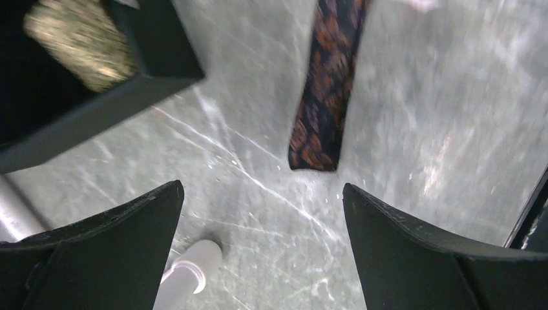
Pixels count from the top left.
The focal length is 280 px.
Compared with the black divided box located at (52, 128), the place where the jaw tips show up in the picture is lower.
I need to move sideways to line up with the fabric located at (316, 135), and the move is 36mm right.
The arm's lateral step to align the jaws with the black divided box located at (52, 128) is 162mm left.
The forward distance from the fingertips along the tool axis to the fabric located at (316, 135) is 56mm.
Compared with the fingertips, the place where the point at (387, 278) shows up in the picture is lower.
